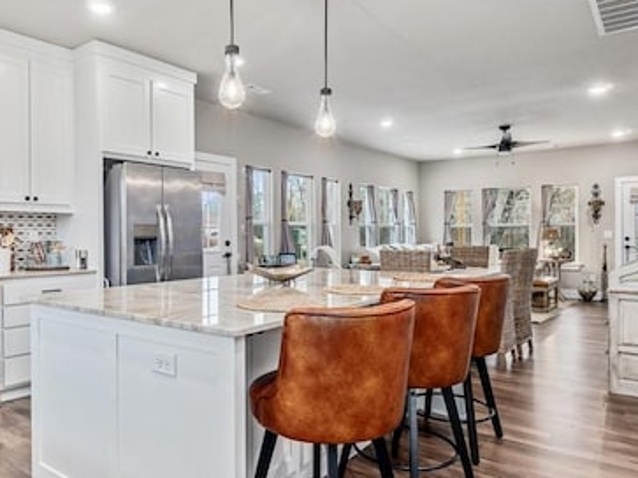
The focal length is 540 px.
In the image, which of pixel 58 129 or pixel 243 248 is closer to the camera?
pixel 58 129

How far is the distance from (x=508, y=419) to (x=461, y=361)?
1478 mm

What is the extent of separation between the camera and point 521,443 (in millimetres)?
3201

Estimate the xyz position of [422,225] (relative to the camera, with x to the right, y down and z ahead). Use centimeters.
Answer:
(210, -27, 1145)

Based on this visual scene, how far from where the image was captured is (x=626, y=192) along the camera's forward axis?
9.54 metres

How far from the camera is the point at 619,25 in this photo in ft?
13.6

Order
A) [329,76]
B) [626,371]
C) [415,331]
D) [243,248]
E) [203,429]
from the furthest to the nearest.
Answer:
[243,248] > [329,76] > [626,371] > [415,331] > [203,429]

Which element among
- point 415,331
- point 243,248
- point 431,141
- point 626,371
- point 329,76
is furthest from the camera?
point 431,141

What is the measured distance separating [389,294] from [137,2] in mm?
2585

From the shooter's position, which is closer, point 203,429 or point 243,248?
point 203,429

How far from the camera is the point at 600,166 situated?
9763 millimetres

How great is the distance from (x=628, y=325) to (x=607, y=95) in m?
3.25

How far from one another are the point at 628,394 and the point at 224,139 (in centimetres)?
464

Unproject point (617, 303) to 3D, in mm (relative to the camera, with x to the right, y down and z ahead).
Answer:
(2168, 472, 4189)

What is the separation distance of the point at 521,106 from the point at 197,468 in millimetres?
6193

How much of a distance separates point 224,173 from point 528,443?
14.2ft

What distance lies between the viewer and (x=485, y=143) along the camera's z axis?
9.25 meters

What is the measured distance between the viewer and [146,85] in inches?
179

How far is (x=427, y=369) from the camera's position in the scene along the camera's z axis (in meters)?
2.33

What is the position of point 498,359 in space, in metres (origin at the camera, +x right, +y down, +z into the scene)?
(1.64, 1.12, 5.18)

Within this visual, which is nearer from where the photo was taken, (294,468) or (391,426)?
(391,426)

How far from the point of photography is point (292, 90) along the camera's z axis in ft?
18.8

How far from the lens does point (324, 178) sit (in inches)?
329
